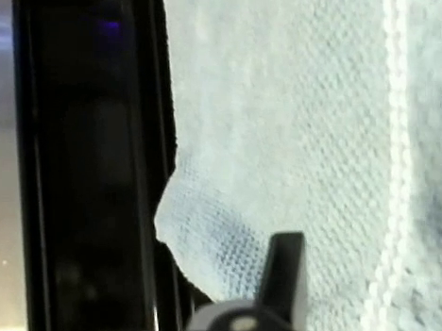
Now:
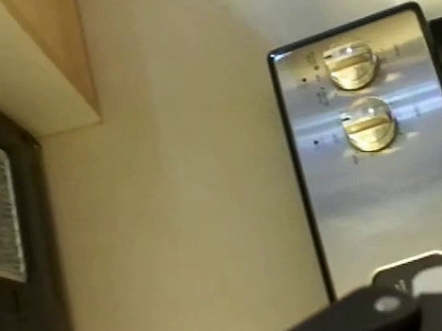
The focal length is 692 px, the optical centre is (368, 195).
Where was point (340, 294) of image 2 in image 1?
out of view
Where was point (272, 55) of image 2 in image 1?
out of view
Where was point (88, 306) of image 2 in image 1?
out of view
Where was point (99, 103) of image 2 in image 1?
out of view
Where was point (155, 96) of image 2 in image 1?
out of view
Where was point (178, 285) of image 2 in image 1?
out of view
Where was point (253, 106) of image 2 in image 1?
out of view
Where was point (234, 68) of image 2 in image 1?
out of view
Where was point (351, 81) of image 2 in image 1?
out of view
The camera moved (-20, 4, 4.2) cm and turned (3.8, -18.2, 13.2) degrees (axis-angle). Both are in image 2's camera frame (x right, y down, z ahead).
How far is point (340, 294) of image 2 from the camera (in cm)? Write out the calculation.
Match in image 1: out of view, so can't triangulate
Depth by eye ≈ 62.9 cm
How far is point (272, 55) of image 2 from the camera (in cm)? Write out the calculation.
Match in image 1: out of view, so can't triangulate
Depth by eye ≈ 69.5 cm
